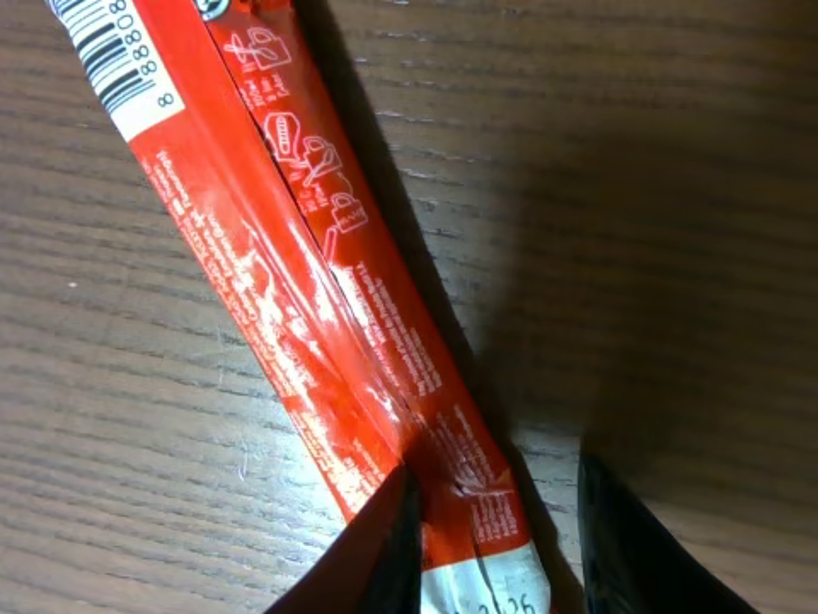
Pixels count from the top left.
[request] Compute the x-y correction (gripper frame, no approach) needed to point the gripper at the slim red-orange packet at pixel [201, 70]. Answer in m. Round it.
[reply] left 0.04 m and up 0.07 m
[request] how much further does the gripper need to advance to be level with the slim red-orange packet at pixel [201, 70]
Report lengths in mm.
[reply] 10 mm
